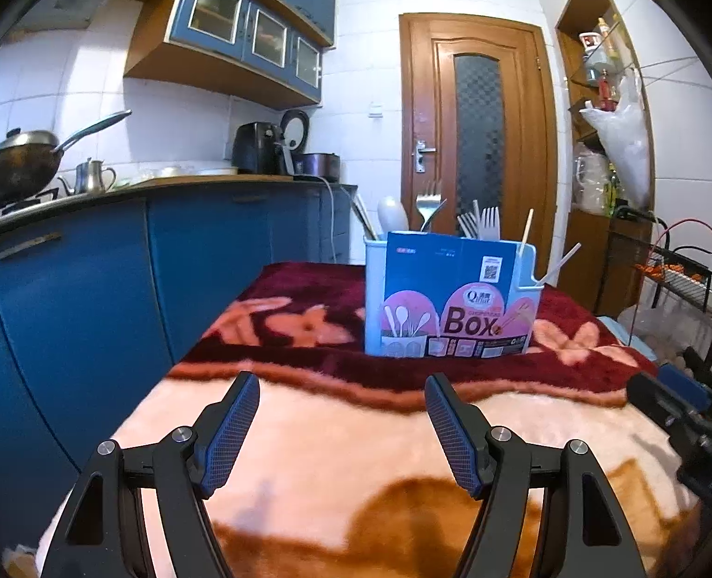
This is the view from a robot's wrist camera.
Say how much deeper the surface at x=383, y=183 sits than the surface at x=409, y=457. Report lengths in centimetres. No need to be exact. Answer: 137
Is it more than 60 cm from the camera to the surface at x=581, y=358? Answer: Nope.
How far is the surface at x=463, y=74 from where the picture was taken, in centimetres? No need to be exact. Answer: 116
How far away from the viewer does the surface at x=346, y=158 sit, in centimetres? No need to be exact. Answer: 154
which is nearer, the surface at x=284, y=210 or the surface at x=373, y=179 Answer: surface at x=284, y=210
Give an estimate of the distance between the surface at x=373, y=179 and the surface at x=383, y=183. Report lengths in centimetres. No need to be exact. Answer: 6
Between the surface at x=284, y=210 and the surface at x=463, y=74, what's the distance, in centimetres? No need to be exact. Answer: 124
